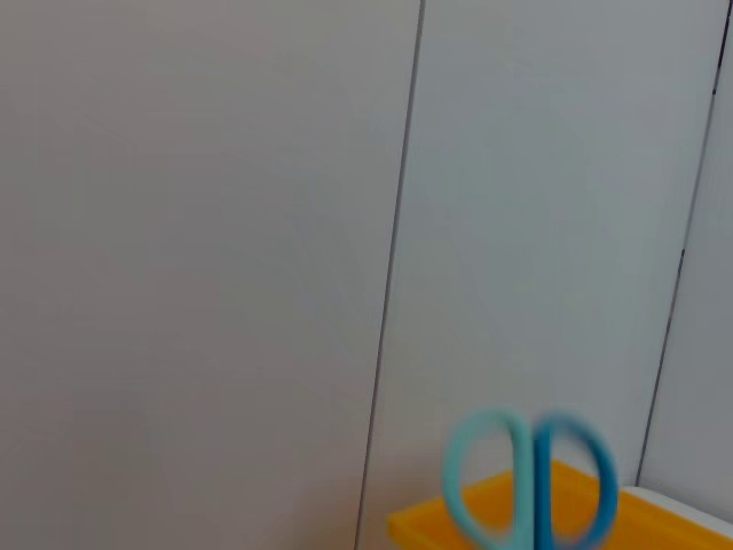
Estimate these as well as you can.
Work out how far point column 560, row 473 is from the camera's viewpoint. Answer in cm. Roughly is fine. Looks like 42 cm.
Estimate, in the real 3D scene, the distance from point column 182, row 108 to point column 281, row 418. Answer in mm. The distance is about 157 mm.
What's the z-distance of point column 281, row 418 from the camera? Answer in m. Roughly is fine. 0.35 m.
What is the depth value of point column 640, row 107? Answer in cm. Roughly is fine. Somewhere near 56 cm.
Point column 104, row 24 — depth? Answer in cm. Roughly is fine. Around 25 cm.
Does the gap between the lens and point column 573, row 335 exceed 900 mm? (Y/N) N.
